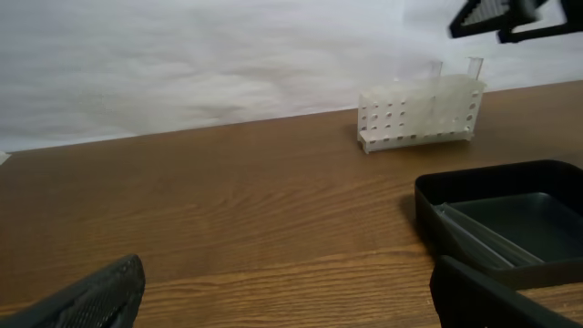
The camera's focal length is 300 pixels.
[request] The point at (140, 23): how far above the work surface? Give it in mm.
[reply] 210 mm
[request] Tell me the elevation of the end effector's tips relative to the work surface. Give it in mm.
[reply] 163 mm
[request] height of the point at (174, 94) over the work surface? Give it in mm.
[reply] 77 mm
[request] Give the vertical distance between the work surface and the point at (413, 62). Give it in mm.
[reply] 83 mm
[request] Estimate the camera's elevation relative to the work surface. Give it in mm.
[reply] 244 mm
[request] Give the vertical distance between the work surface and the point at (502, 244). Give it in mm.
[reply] 0 mm
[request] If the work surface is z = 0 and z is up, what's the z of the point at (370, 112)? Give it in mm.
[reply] 64 mm
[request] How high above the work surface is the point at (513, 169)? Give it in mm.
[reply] 36 mm
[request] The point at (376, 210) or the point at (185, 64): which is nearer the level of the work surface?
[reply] the point at (376, 210)
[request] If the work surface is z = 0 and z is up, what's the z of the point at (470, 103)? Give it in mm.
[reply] 61 mm
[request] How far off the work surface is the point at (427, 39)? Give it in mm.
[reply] 125 mm
